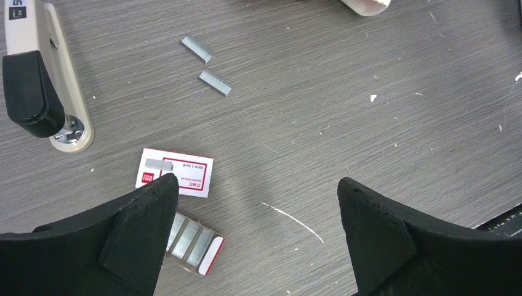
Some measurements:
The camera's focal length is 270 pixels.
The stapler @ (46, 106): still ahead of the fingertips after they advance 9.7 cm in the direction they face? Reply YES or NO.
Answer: NO
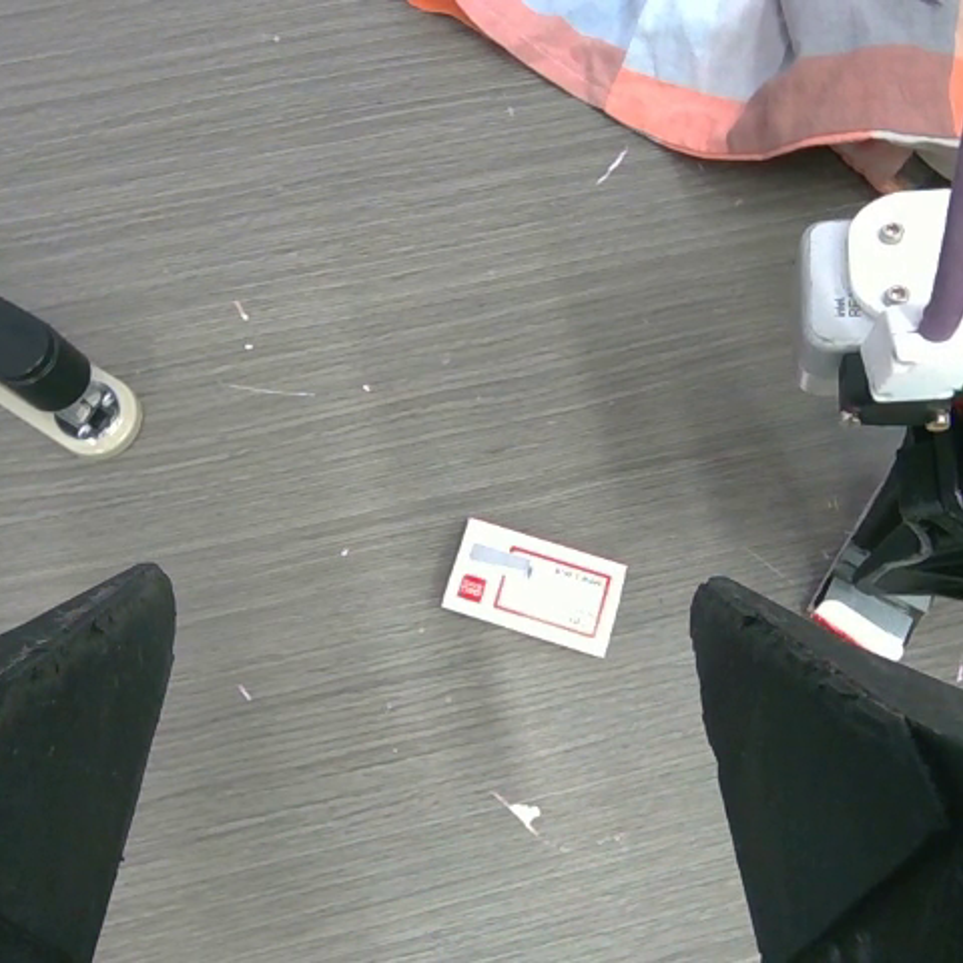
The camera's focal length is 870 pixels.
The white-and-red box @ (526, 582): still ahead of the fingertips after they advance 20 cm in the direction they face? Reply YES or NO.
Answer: NO
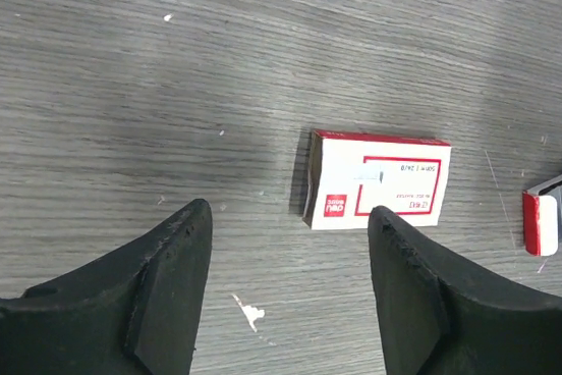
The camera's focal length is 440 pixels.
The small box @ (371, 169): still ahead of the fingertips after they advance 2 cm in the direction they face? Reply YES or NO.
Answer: YES
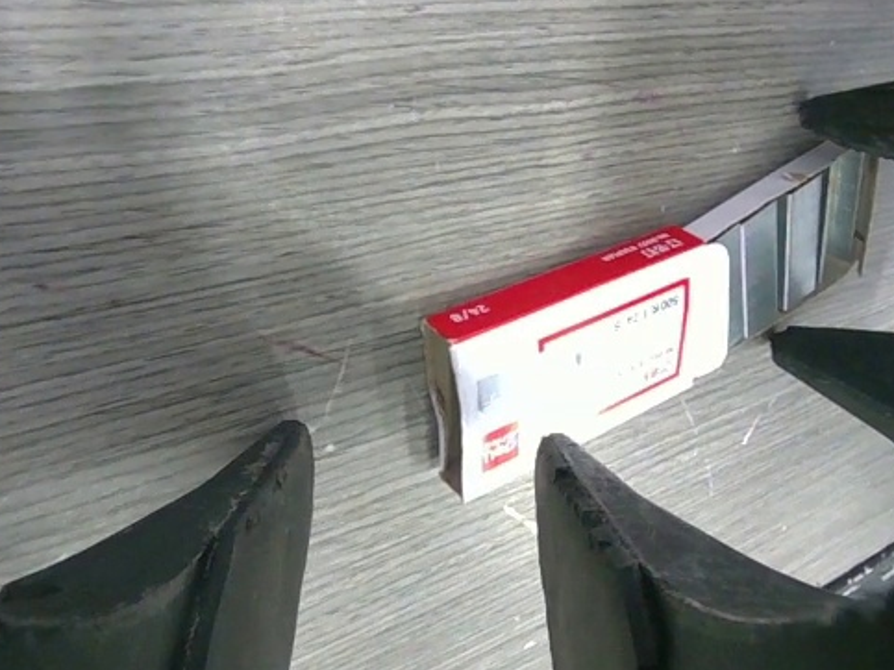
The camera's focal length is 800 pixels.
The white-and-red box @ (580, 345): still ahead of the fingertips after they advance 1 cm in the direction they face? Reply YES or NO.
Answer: YES
